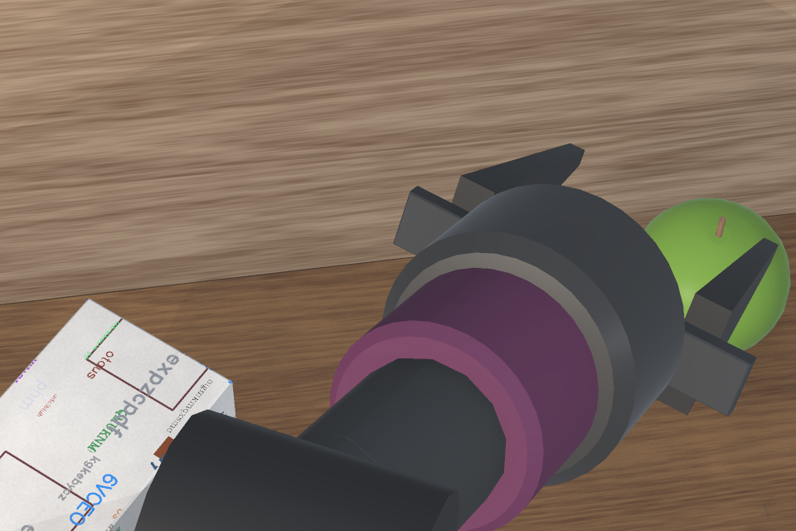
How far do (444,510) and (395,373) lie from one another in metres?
0.06

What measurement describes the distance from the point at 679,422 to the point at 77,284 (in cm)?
42.4

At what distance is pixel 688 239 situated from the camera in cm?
80.5

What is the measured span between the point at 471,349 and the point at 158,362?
26.1 centimetres

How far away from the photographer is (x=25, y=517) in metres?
0.71

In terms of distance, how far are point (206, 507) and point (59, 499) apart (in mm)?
285

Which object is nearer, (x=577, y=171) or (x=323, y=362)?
(x=323, y=362)

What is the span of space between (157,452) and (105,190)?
14.41 inches

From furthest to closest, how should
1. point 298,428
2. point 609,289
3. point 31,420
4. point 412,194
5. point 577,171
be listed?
point 577,171, point 298,428, point 31,420, point 412,194, point 609,289

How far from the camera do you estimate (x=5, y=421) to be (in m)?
0.73

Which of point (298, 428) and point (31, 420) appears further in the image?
point (298, 428)

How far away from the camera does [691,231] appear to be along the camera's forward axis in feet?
2.65

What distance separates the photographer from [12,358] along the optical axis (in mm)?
837

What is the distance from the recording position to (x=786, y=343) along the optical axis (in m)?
0.85

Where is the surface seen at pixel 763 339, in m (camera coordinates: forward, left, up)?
(0.847, -0.149, -0.030)

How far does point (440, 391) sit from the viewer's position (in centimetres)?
49.9

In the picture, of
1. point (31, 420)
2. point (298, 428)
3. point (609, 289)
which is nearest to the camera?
point (609, 289)

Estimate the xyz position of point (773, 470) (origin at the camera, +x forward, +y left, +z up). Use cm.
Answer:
(81.3, -14.7, -8.0)

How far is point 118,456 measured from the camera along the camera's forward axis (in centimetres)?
72.3

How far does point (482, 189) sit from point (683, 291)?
8.67 inches

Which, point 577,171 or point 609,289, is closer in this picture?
point 609,289

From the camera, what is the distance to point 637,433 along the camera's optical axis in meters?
0.82

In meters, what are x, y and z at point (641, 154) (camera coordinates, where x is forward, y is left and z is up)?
(1.113, -0.130, 0.059)
